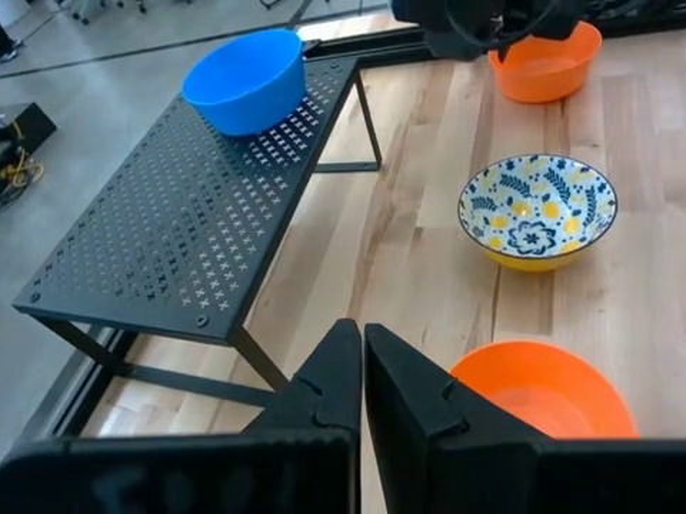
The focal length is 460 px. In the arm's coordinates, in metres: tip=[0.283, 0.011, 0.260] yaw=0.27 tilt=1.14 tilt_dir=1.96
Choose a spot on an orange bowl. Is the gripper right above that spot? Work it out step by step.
Orange bowl: pixel (542, 384)
Going straight down, the gripper lands: below the image
Gap right in the image ≈ 0.090 m
Gap up in the image ≈ 0.103 m
Image right, in the arm's axes = (cos(yaw), sin(yaw)) = (cos(0.27), sin(0.27)) = (0.964, 0.267)
Image up, in the arm's axes = (-sin(yaw), cos(yaw)) = (-0.267, 0.964)
Move = gap right * image right + gap up * image up = 0.090 * (0.964, 0.267) + 0.103 * (-0.267, 0.964) = (0.059, 0.123) m
New position = tip + move = (0.283, 0.011) + (0.059, 0.123) = (0.342, 0.134) m
Distance to move = sqrt(0.059^2 + 0.123^2) = 0.136 m
Lined up (within 0.02 m)? 0.136 >= 0.02, so no
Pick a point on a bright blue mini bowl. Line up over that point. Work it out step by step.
Bright blue mini bowl: pixel (240, 99)
Going straight down, the gripper lands: below the image
Gap right in the image ≈ -0.100 m
Gap up in the image ≈ 0.308 m
Image right, in the arm's axes = (cos(yaw), sin(yaw)) = (cos(0.27), sin(0.27)) = (0.964, 0.267)
Image up, in the arm's axes = (-sin(yaw), cos(yaw)) = (-0.267, 0.964)
Move = gap right * image right + gap up * image up = -0.100 * (0.964, 0.267) + 0.308 * (-0.267, 0.964) = (-0.179, 0.270) m
New position = tip + move = (0.283, 0.011) + (-0.179, 0.270) = (0.104, 0.281) m
Distance to move = sqrt((-0.179)^2 + 0.270^2) = 0.324 m
Lined up already (within 0.02 m)? 0.324 >= 0.02, so no
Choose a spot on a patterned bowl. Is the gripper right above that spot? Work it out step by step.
Patterned bowl: pixel (539, 200)
Going straight down, the gripper lands: below the image
Gap right in the image ≈ 0.140 m
Gap up in the image ≈ 0.275 m
Image right, in the arm's axes = (cos(yaw), sin(yaw)) = (cos(0.27), sin(0.27)) = (0.964, 0.267)
Image up, in the arm's axes = (-sin(yaw), cos(yaw)) = (-0.267, 0.964)
Move = gap right * image right + gap up * image up = 0.140 * (0.964, 0.267) + 0.275 * (-0.267, 0.964) = (0.062, 0.302) m
New position = tip + move = (0.283, 0.011) + (0.062, 0.302) = (0.345, 0.313) m
Distance to move = sqrt(0.062^2 + 0.302^2) = 0.308 m
Lined up (within 0.02 m)? 0.308 >= 0.02, so no
